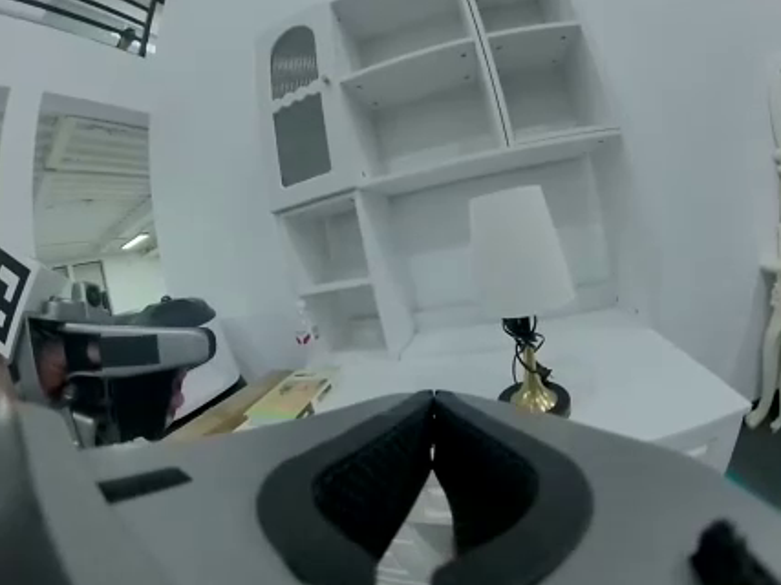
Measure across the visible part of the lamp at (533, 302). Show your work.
Actual size ≈ 11.9 cm
Edges: (492, 311), (573, 294)
Apparent size = √((573 - 492)² + (311 - 294)²) = 83 px
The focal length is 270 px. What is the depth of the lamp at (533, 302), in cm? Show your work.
Distance = focal length × actual size / apparent size = 270 × 11.9 / 83 = 38.7 cm
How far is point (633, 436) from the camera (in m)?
0.319
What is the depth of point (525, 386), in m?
0.446
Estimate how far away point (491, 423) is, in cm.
8.0
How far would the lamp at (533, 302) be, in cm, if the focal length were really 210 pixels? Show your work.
Distance = focal length × actual size / apparent size = 210 × 11.9 / 83 = 30.1 cm
